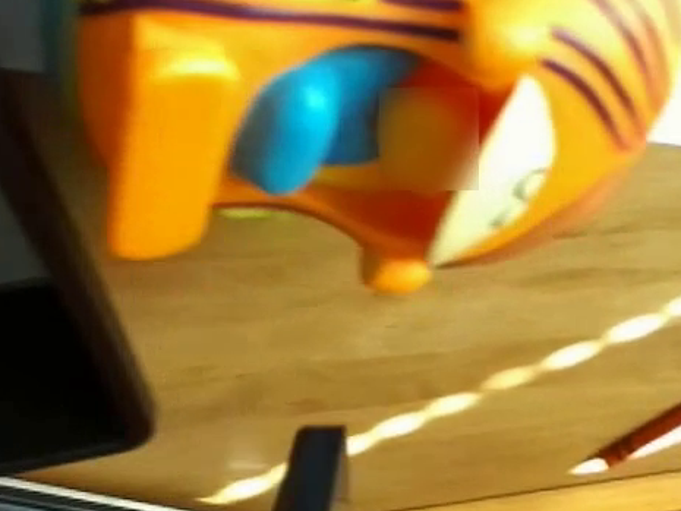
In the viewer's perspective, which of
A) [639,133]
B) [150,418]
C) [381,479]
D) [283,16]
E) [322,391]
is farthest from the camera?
[381,479]

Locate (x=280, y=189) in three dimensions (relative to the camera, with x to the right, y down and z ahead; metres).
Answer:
(-0.011, -0.012, 0.200)

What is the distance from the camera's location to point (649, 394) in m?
0.431

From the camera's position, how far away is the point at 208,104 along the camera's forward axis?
17.5 cm

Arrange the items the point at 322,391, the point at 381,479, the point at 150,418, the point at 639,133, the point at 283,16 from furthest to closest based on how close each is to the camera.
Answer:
the point at 381,479 > the point at 322,391 > the point at 150,418 > the point at 639,133 > the point at 283,16

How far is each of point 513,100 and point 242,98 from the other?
0.147ft

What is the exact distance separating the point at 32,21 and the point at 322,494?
13.8 cm

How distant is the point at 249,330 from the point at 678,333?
0.162 metres

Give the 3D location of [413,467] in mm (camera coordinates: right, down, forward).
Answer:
(31, 89, 445)

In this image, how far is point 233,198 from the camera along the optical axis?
20.3cm

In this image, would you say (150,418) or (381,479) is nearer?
(150,418)

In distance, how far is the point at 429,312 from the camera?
0.351 metres

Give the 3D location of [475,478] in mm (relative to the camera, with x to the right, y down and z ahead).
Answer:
(59, 98, 465)

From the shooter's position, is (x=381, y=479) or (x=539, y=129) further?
(x=381, y=479)

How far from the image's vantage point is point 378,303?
34.2 cm

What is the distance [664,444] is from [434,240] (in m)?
0.306

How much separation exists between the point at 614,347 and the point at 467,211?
21.4 cm

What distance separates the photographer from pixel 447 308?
1.151ft

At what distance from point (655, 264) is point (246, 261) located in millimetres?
135

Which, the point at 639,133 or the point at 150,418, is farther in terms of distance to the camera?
the point at 150,418

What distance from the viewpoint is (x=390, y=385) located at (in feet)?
1.272

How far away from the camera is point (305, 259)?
0.316 metres

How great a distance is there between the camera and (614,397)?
42.5cm
